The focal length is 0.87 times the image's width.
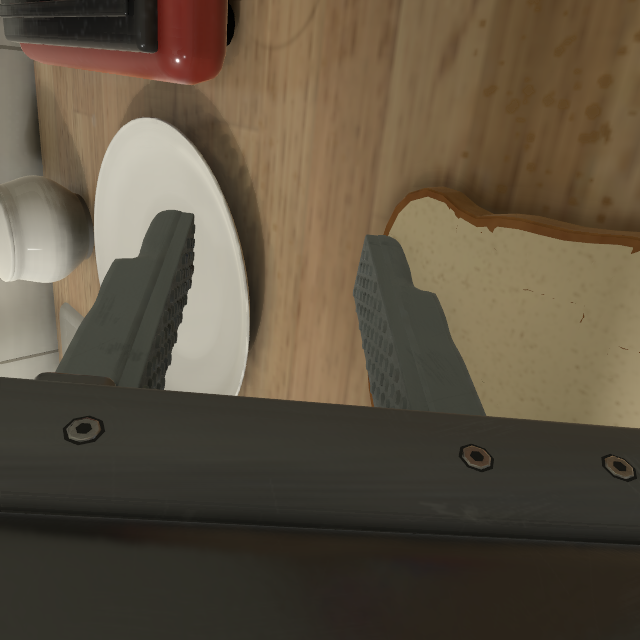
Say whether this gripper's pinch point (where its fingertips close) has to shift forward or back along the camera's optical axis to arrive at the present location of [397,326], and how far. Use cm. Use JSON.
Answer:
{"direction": "back", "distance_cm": 4.0}

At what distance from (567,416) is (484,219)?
69 millimetres

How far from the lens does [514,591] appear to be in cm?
5.9

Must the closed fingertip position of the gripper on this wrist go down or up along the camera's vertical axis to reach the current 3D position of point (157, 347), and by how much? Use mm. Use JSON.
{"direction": "down", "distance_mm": 24}

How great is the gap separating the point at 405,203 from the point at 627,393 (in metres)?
0.099

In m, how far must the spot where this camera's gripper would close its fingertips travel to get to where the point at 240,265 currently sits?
0.131

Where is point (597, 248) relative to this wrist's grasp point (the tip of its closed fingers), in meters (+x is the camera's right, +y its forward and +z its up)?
(0.093, 0.001, 0.002)

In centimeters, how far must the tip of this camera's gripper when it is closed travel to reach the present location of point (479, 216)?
7.4

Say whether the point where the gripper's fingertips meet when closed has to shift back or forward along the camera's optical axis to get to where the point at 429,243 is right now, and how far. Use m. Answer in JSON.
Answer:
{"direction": "forward", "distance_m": 0.044}

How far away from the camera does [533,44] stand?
7.01 inches

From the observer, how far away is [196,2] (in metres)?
0.250

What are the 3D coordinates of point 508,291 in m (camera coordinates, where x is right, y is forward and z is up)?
(0.063, 0.187, 0.009)

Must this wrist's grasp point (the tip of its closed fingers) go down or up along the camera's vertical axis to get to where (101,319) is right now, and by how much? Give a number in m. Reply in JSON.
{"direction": "down", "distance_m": 0.019}

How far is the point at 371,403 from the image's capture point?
0.806 feet

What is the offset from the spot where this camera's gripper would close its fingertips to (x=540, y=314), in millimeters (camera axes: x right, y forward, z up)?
(83, 17, -17)

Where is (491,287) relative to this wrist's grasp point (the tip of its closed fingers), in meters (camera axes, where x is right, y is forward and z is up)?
(0.070, 0.029, -0.008)

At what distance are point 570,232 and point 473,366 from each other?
5.8 centimetres

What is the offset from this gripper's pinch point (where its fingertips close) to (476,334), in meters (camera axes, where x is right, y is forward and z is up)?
(0.068, 0.037, -0.024)

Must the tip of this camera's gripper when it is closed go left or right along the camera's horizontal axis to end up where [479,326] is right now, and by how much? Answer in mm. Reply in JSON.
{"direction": "right", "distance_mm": 68}

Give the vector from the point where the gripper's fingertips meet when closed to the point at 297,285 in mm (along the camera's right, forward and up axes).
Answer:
(1, 126, -1)
